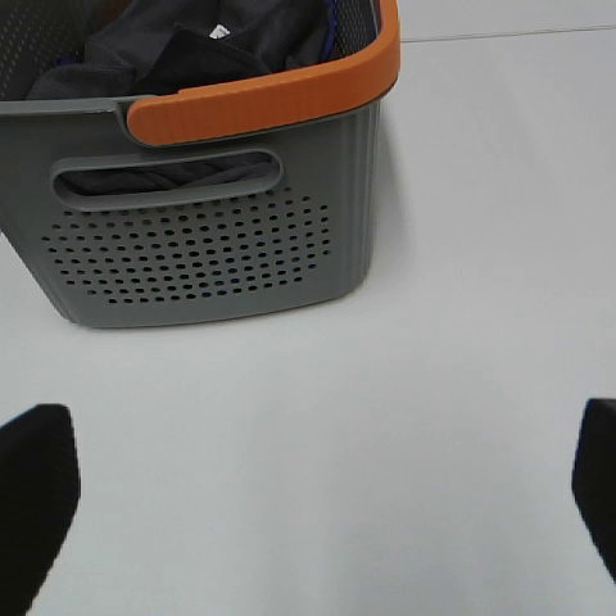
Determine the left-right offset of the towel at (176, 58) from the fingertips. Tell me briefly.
Just about 11.0 cm to the left.
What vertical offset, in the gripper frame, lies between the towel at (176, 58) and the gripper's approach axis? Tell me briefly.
Offset is 5.8 cm up.
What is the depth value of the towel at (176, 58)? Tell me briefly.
It's about 49.4 cm away.
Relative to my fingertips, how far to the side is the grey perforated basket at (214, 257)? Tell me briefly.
About 6.5 cm to the left.
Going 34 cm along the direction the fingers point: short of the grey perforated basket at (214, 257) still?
no
